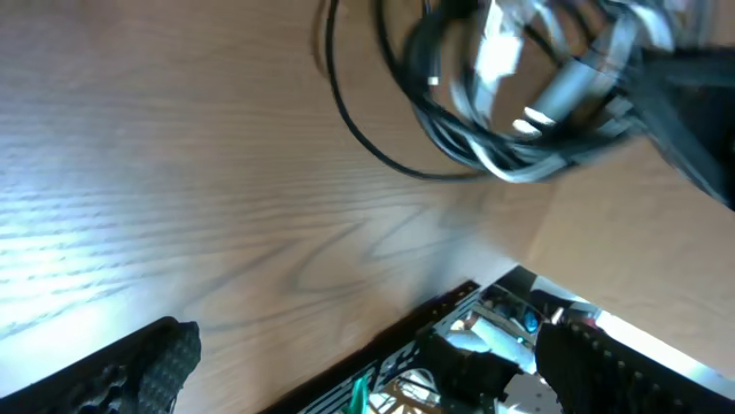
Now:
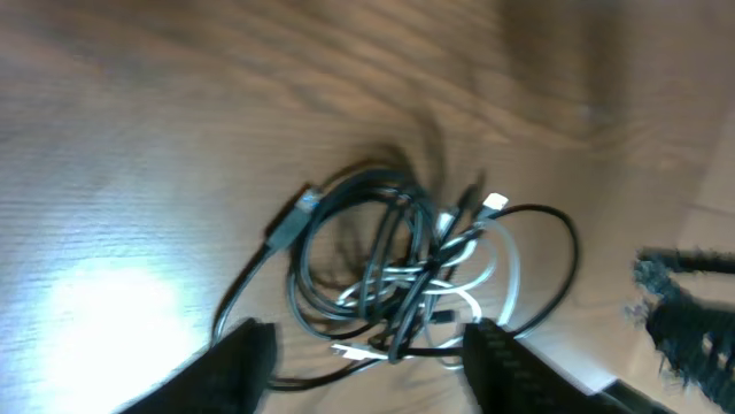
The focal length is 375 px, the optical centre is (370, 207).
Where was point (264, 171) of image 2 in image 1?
[265, 32]
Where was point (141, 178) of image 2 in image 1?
[148, 22]
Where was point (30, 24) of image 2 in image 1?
out of view
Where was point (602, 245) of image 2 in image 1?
hidden
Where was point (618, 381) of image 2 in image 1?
[517, 268]
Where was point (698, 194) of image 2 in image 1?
hidden
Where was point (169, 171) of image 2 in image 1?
[175, 18]
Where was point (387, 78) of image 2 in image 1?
out of view
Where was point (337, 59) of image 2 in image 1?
out of view
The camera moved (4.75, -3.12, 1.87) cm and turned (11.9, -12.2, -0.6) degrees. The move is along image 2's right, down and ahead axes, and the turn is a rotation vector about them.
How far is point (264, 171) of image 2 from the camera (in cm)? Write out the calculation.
Same point in image 1: (265, 32)
Lens distortion: small
With the camera's turn undone = (265, 32) rotated by (-11.9, 12.2, 0.6) degrees = (353, 123)
Parallax in x = 353 - 264 = 89 px
Pixels from centre = 353 - 370 = -17 px
Depth = (focal length · move right - pixels from centre · move ahead) / parallax = (375 · 4.75 - (-17) · 1.87) / 89 = (1781.25 - (-31.79)) / 89 = 1813.04 / 89 = 20.4 cm
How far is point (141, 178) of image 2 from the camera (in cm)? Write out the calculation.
Same point in image 1: (148, 22)
Lens distortion: small
With the camera's turn undone = (148, 22) rotated by (-11.9, 12.2, 0.6) degrees = (258, 121)
Parallax in x = 258 - 141 = 117 px
Pixels from centre = 258 - 370 = -112 px
Depth = (focal length · move right - pixels from centre · move ahead) / parallax = (375 · 4.75 - (-112) · 1.87) / 117 = (1781.25 - (-209.44)) / 117 = 1990.69 / 117 = 17.0 cm
